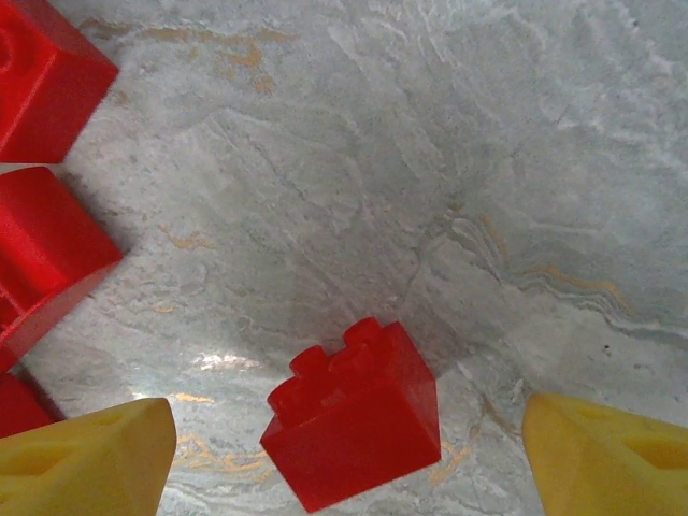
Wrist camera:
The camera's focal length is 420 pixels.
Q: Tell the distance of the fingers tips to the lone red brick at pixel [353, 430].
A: 0.011 m
